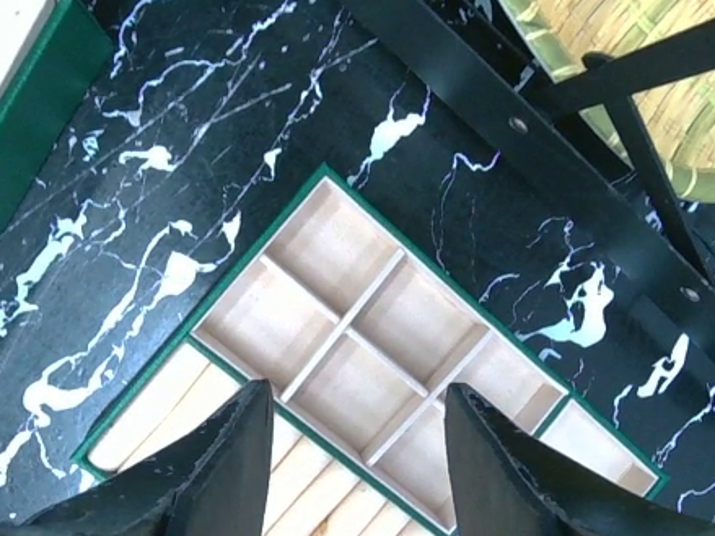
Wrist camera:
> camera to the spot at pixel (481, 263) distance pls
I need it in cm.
Close to 29.3cm.
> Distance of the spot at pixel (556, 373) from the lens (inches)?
Its depth is about 11.1in.
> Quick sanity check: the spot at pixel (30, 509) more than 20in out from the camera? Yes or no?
No.
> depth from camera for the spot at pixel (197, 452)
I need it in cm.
Close to 9.8cm.
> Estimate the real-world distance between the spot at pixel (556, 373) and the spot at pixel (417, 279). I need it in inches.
It comes to 3.0in.
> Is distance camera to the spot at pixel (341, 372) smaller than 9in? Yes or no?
No.
